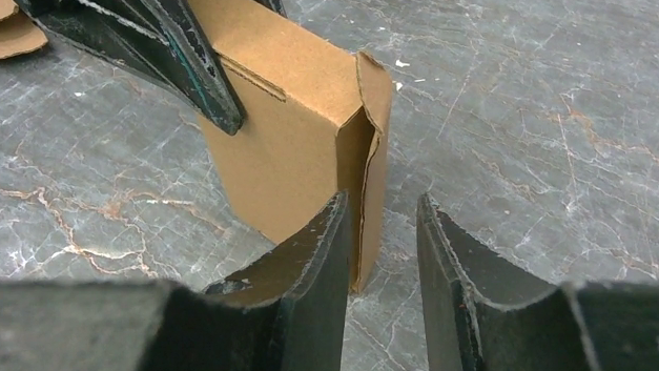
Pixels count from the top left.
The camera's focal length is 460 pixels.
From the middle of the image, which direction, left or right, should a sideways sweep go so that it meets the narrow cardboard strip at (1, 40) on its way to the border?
Left

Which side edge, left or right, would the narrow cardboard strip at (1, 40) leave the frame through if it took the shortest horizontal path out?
Left

